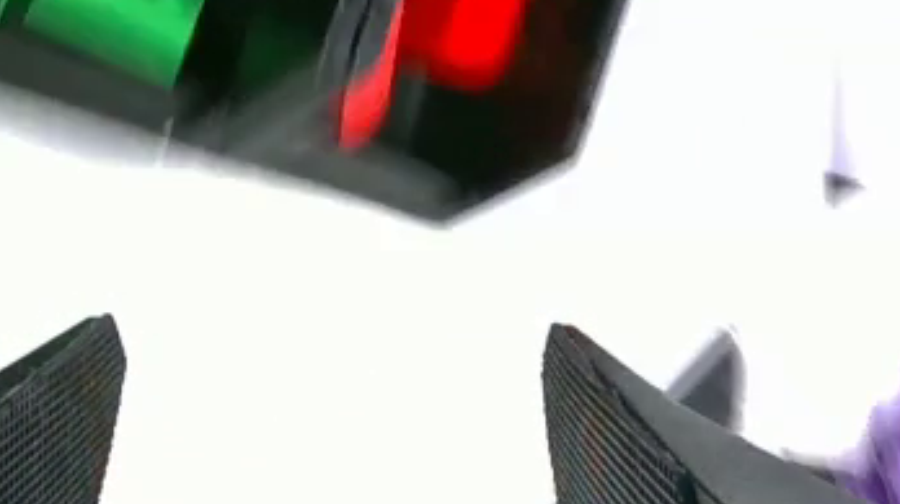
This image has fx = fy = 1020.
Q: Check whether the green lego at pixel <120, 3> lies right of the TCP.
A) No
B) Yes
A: A
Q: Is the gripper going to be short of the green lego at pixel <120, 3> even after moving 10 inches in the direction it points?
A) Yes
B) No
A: B
